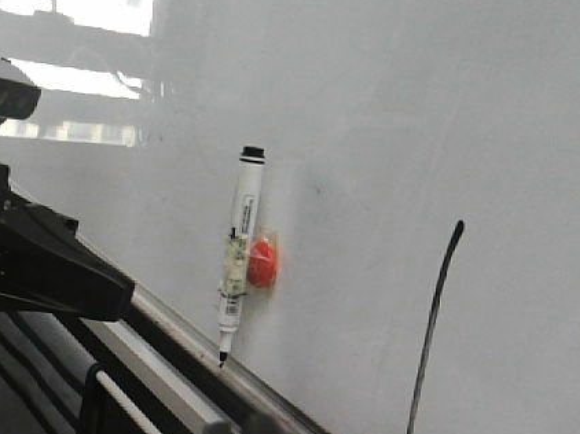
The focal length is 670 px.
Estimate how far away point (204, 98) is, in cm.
46.5
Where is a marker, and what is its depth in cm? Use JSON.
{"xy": [246, 198], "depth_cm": 40.2}
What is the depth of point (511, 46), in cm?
28.4
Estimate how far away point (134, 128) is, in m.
0.546
